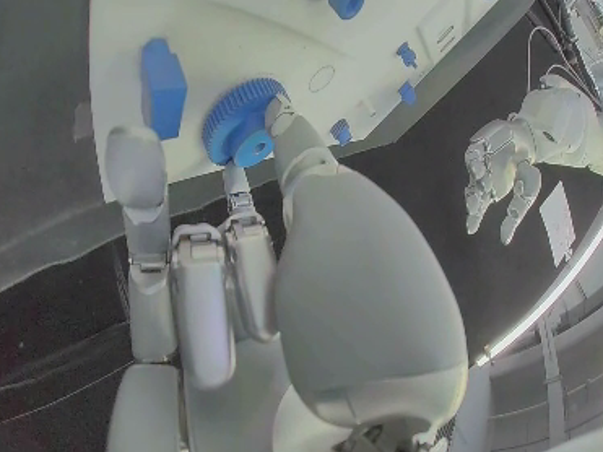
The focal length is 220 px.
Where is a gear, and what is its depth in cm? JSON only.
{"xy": [246, 122], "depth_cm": 11.9}
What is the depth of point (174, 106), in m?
0.07
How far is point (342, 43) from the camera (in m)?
0.12
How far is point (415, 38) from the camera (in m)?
0.18
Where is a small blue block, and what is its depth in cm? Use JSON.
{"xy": [161, 85], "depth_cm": 5.9}
